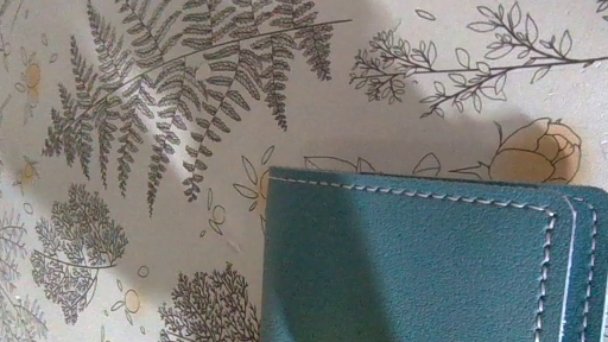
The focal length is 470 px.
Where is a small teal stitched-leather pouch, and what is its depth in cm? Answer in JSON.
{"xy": [470, 282], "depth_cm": 8.6}
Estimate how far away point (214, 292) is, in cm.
14.9
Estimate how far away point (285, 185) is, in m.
0.11
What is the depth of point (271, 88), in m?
0.14
